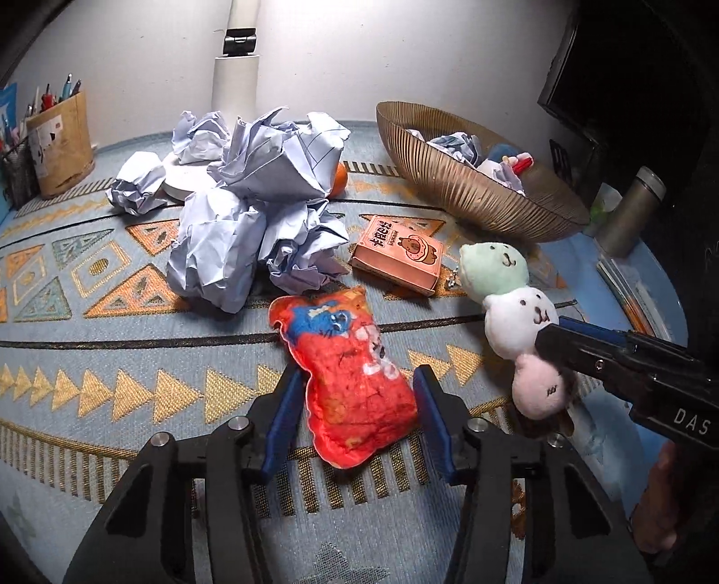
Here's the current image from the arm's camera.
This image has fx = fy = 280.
In this image, is the pink box at (400, 256) over 30 cm away from the camera? Answer: no
Depth to the red plush pouch at (346, 373), please. Measure in cm. Answer: 11.1 cm
From the camera's point of view, is the spot at (231, 319) or the spot at (230, 284) farther away? Answer: the spot at (231, 319)
What is the distance between the camera and the spot at (193, 261)? Measure in cm. Answer: 11.2 cm
